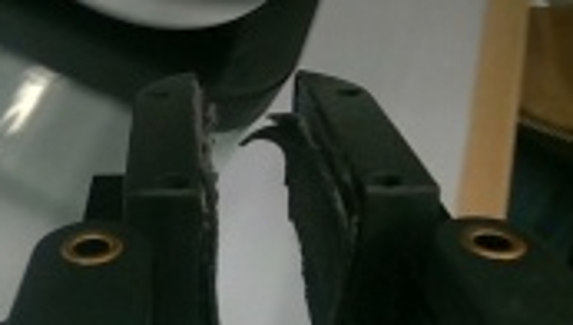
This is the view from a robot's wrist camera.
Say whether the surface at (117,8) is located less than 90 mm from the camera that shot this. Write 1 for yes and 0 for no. 0
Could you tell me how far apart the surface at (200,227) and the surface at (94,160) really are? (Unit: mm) 129 mm.
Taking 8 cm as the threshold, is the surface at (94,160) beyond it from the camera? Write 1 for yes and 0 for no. 1
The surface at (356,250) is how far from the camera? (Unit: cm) 8.3 cm.
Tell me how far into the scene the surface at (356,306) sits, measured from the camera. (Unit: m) 0.086 m.
